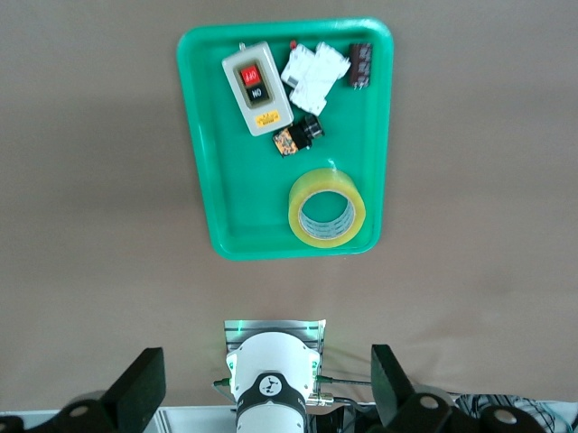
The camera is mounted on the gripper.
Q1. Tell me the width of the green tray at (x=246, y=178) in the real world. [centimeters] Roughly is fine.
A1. Close to 27 centimeters.

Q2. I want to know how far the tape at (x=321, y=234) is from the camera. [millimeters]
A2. About 534 millimeters from the camera.

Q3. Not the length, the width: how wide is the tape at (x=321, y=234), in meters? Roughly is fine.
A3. About 0.11 meters.

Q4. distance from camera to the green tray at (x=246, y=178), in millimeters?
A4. About 524 millimeters.

